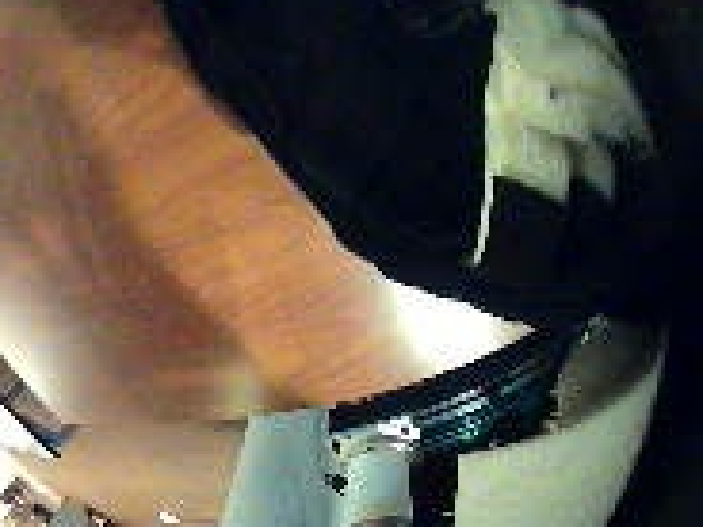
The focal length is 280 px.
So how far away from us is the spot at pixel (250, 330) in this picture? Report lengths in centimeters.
~24.9 centimeters
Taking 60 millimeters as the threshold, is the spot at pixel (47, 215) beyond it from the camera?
yes
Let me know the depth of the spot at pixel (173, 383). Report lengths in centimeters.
~26.9 centimeters
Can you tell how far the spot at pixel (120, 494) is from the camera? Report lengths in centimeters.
~197.5 centimeters
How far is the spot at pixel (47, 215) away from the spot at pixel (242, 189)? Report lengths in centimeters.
~19.4 centimeters
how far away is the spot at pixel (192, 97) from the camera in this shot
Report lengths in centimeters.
~15.9 centimeters
